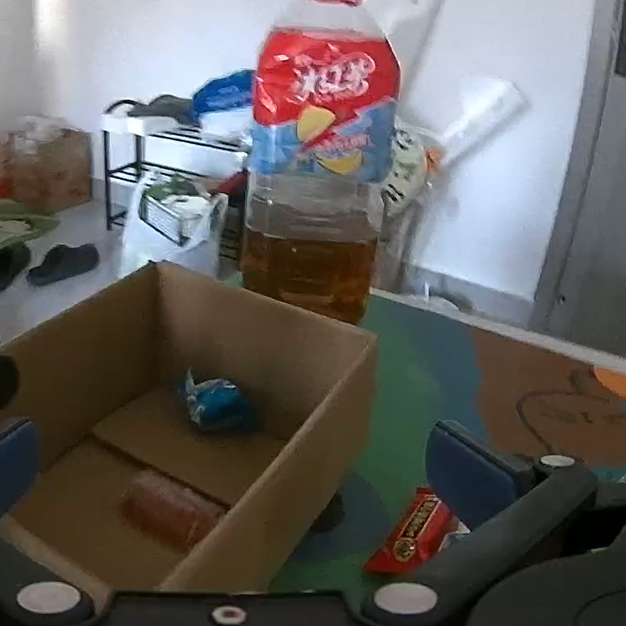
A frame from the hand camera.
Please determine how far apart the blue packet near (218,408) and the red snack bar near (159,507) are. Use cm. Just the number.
7.9
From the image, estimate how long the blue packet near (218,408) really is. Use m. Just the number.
0.048
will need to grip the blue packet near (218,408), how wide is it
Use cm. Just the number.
3.3
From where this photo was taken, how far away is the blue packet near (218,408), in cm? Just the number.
36.3
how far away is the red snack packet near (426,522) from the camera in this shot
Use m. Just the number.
0.306
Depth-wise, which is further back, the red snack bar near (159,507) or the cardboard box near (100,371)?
cardboard box
